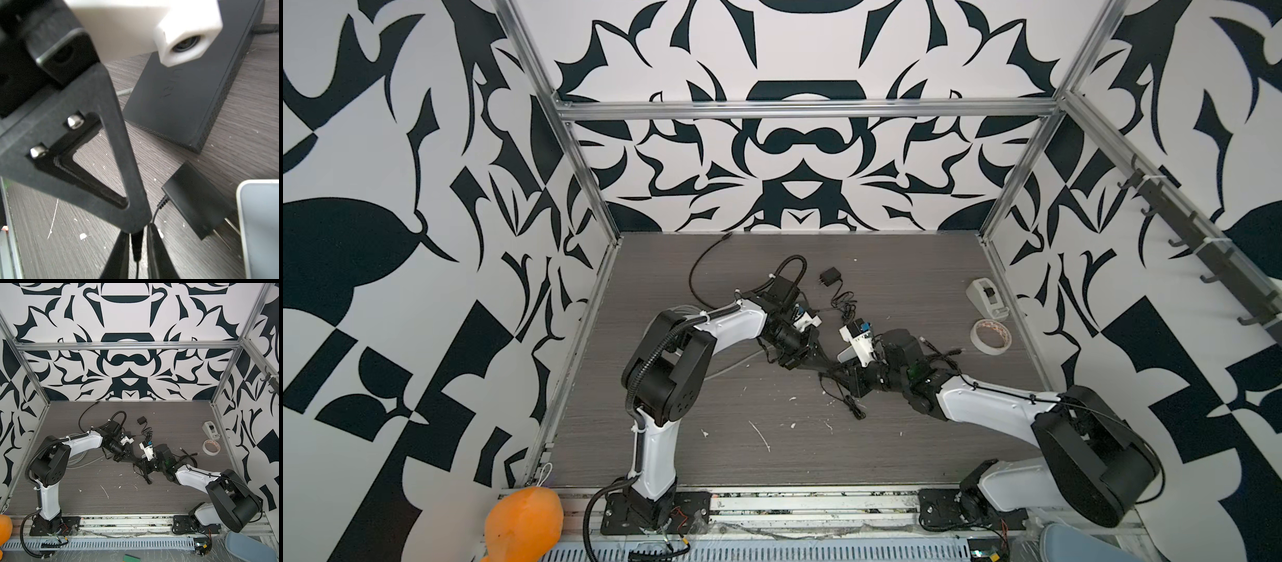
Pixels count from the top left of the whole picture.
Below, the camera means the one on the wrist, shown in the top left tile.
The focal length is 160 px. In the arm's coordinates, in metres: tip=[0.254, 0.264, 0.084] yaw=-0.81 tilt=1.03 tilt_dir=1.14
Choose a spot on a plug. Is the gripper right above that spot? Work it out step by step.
Plug: at (137, 246)
Going straight down, the gripper lands at: (176, 226)
Gap right in the image ≈ -0.001 m
Gap up in the image ≈ -0.008 m
Image right, in the arm's axes = (cos(yaw), sin(yaw)) = (cos(-0.81), sin(-0.81)) = (0.689, -0.724)
Image up, in the arm's axes = (-sin(yaw), cos(yaw)) = (0.724, 0.689)
Move = gap right × image right + gap up × image up = -0.001 × (0.689, -0.724) + (-0.008) × (0.724, 0.689) = (-0.006, -0.005) m
Goal = tip + move = (0.254, 0.264) + (-0.006, -0.005) = (0.248, 0.259) m
Distance to move = √((-0.006)² + (-0.005)²) = 0.008 m
Lined up (within 0.02 m)? 0.008 < 0.02, so yes
